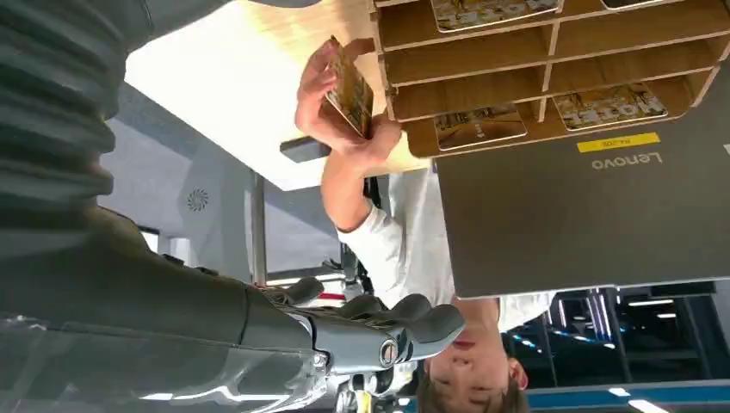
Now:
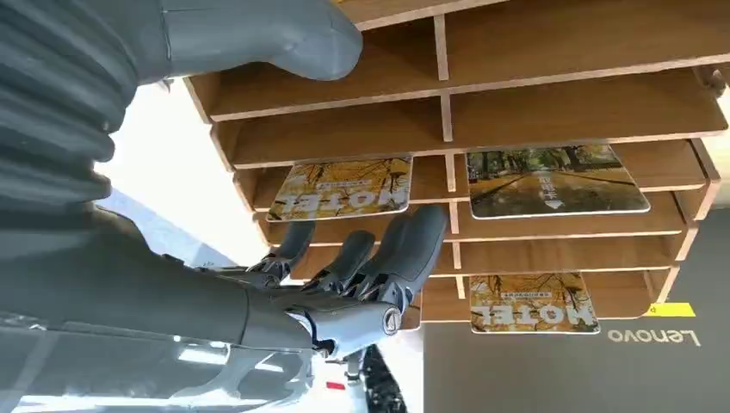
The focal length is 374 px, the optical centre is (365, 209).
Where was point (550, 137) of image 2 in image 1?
out of view
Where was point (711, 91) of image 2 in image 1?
out of view
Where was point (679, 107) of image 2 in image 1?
out of view
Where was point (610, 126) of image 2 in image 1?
out of view
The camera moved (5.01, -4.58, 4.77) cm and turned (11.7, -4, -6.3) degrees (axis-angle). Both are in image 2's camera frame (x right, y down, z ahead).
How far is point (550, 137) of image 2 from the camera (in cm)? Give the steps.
Match in image 1: out of view, so can't triangulate
Estimated depth ≈ 14.5 cm
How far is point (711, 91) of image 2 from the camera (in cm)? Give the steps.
Match in image 1: out of view, so can't triangulate
Estimated depth ≈ 14.1 cm
